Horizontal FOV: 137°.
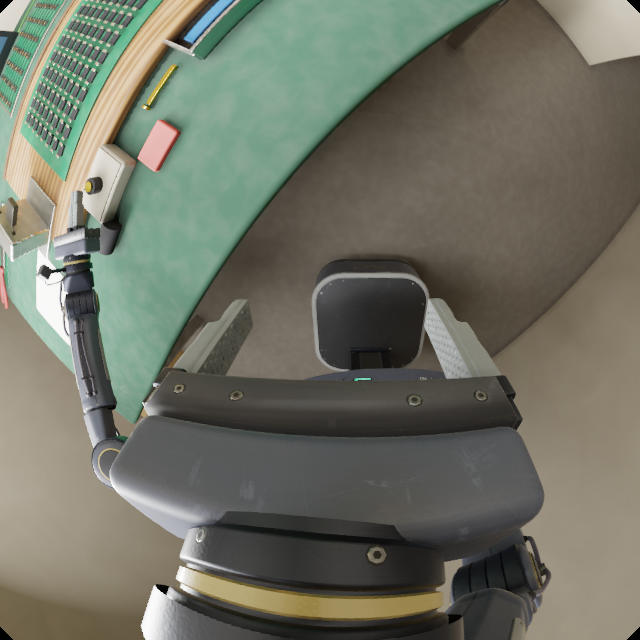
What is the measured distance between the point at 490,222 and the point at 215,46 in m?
1.254

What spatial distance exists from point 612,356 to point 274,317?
1766 mm

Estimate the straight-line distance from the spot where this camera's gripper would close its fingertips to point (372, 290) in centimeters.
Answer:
87.0

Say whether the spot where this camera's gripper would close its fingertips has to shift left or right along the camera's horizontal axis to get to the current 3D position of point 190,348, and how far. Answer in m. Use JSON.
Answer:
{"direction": "left", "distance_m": 0.073}

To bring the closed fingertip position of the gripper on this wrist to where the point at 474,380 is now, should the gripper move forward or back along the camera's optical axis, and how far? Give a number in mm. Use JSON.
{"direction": "back", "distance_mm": 92}

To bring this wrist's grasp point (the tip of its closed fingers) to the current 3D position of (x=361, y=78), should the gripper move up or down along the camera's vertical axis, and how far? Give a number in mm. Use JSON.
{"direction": "up", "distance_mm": 378}

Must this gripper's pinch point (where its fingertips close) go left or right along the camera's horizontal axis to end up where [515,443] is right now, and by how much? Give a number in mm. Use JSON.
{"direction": "right", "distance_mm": 38}

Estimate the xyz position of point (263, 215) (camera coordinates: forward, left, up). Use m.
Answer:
(1.135, 0.257, 0.476)

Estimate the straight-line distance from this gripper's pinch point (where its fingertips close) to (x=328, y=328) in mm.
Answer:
946

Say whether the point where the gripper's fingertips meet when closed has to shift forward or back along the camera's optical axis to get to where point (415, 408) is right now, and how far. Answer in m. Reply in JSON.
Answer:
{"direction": "back", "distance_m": 0.098}

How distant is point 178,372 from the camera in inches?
3.25

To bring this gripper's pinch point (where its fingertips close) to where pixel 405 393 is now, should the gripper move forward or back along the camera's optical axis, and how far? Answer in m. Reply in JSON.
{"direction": "back", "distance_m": 0.093}

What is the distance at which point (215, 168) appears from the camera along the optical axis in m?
0.391

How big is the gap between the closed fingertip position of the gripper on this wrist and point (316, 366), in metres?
1.406

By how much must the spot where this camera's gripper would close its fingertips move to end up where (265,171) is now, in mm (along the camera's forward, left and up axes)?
(228, 102, 243)

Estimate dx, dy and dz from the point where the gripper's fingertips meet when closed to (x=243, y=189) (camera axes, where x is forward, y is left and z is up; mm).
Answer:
(246, 142, 220)

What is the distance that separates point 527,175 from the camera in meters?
0.877

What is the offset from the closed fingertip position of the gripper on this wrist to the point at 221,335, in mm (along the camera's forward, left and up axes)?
(-36, 60, -12)

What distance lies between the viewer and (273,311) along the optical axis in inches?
54.45

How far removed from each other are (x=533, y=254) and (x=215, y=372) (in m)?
1.555
